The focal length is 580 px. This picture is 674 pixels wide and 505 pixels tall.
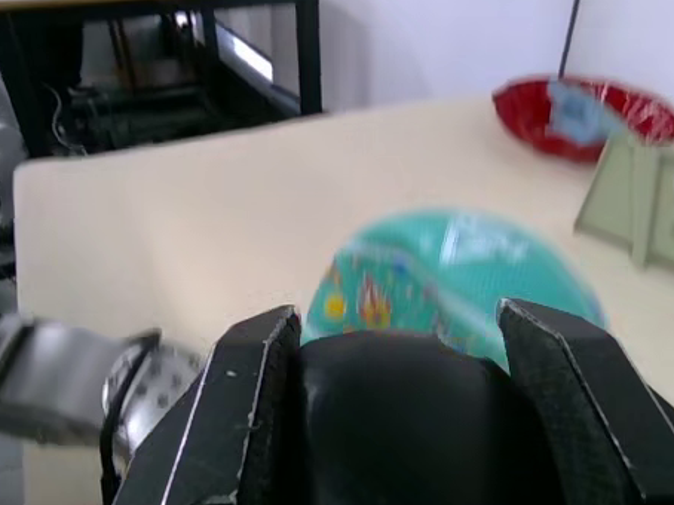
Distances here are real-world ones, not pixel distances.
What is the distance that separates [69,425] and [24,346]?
0.158ft

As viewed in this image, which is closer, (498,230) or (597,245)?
(498,230)

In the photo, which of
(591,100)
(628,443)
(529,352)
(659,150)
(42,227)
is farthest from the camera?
(591,100)

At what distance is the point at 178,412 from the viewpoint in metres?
0.067

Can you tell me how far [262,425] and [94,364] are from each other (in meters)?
0.267

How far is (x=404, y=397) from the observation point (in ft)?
0.243

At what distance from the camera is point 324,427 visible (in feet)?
0.232

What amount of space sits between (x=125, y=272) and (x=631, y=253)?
463mm

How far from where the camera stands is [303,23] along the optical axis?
1416mm

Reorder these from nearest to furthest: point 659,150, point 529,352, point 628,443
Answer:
point 628,443, point 529,352, point 659,150

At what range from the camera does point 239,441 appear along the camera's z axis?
0.062 m

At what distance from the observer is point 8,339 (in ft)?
0.974

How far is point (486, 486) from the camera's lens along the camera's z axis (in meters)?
0.067

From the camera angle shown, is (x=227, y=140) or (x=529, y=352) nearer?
(x=529, y=352)

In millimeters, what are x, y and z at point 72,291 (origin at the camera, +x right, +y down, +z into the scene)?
(-236, 35, 516)

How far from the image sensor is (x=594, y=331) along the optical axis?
0.075m

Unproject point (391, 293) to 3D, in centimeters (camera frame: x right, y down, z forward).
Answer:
(2.8, 2.1, 29.7)

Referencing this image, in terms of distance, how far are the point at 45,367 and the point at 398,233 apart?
0.196m

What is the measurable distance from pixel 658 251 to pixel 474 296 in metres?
0.327

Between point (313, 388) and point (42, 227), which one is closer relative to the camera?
point (313, 388)

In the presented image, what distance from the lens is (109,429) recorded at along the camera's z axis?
0.283 meters

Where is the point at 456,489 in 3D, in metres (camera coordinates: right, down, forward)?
(0.014, 0.027, 0.066)
